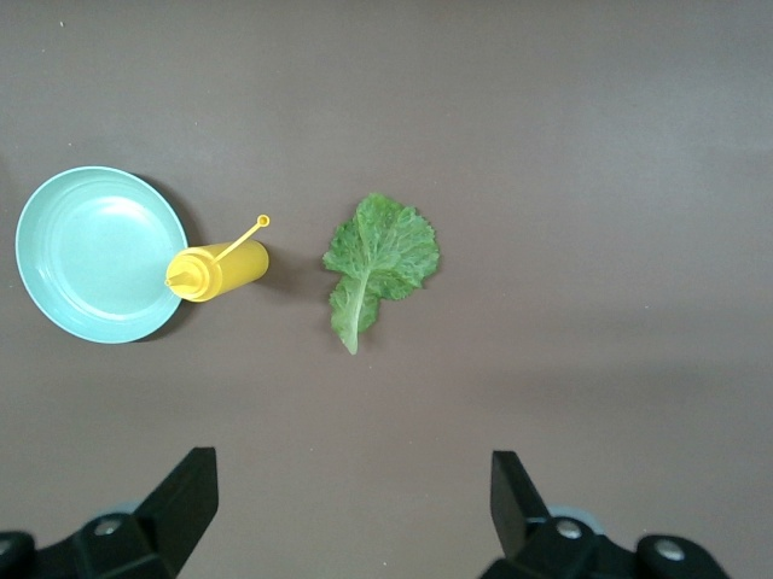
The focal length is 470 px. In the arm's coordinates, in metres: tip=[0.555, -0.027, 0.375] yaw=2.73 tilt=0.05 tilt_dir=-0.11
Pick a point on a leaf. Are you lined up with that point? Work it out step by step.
Leaf: pixel (382, 252)
Where the gripper would land: (394, 300)
Error right in the picture ~ -0.011 m
Error up in the picture ~ 0.055 m
Picture right, in the arm's axes = (cos(yaw), sin(yaw)) = (cos(2.73), sin(2.73)) = (-0.916, 0.400)
Picture up, in the arm's axes = (-sin(yaw), cos(yaw)) = (-0.400, -0.916)
Move = error right * picture right + error up * picture up = -0.011 * (-0.916, 0.400) + 0.055 * (-0.400, -0.916) = (-0.012, -0.055) m
Target = tip + move = (0.555, -0.027) + (-0.012, -0.055) = (0.543, -0.082) m
Length of the move = sqrt((-0.012)**2 + (-0.055)**2) = 0.056 m
Lined up (within 0.02 m)? 0.056 >= 0.02, so no
